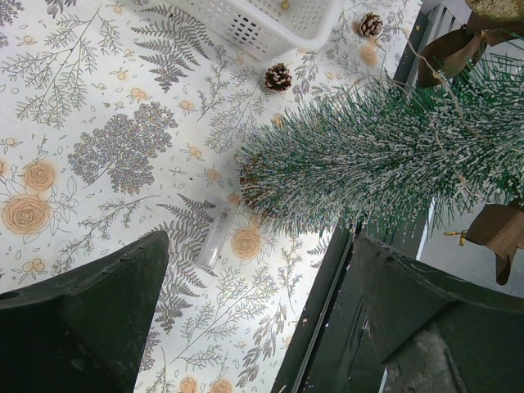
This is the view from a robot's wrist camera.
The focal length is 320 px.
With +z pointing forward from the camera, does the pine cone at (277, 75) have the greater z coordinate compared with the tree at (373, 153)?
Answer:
Yes.
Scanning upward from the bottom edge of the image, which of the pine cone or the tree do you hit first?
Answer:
The tree.
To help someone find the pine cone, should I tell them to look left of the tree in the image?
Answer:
Yes.
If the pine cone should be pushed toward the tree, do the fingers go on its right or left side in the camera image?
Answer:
Left.
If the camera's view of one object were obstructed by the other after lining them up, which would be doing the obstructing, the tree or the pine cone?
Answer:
The tree.
